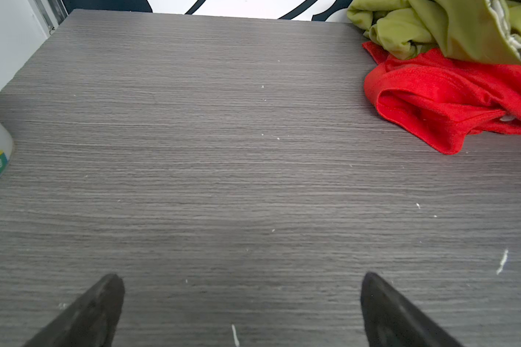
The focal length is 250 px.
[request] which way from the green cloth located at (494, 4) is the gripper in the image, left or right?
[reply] left
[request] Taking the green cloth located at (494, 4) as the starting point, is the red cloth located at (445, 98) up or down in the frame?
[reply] down
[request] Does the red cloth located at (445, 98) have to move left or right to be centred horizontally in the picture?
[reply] left
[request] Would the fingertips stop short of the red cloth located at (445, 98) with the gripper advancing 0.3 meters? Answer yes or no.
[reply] No.
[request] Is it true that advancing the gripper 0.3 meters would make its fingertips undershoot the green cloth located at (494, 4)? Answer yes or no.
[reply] No.
